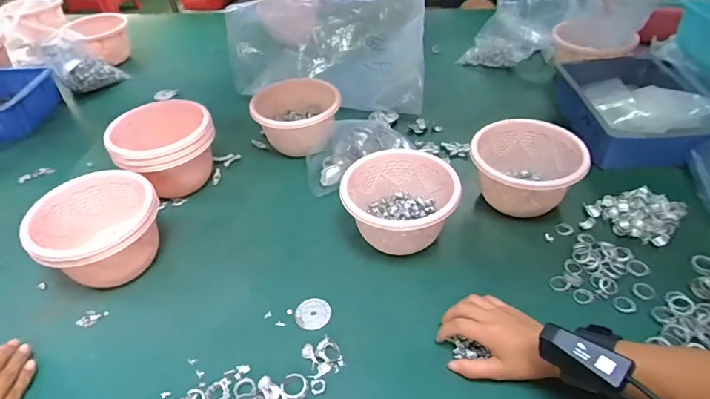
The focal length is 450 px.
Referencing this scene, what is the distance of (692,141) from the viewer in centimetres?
69.7

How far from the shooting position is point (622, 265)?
57.0 centimetres

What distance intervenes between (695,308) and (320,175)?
51.3cm

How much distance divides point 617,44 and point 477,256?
0.639 m

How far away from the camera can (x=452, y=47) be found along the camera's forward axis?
1.026 metres

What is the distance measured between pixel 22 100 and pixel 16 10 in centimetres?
41.2

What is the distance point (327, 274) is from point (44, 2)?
1.089 m

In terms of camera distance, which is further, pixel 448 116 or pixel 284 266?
pixel 448 116

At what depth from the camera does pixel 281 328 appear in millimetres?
528

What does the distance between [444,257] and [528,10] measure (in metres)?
0.615

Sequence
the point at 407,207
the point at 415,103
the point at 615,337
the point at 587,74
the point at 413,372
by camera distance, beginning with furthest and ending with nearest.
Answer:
the point at 587,74, the point at 415,103, the point at 407,207, the point at 413,372, the point at 615,337

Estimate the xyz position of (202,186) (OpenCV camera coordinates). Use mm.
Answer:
(-246, -21, 725)

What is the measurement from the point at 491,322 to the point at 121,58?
105.1 centimetres

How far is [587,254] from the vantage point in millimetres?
579

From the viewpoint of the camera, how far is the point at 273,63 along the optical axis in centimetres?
89.5

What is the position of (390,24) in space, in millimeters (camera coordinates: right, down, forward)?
(68, -340, 872)

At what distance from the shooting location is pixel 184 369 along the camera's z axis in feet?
1.620

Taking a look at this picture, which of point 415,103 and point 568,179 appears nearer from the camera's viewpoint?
point 568,179

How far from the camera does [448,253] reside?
23.65 inches

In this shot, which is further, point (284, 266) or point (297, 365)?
point (284, 266)

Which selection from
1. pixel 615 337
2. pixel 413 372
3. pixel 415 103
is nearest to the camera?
pixel 615 337

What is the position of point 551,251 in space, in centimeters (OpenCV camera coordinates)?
(26.3, 7.0, 60.3)

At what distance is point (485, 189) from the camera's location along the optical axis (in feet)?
2.126
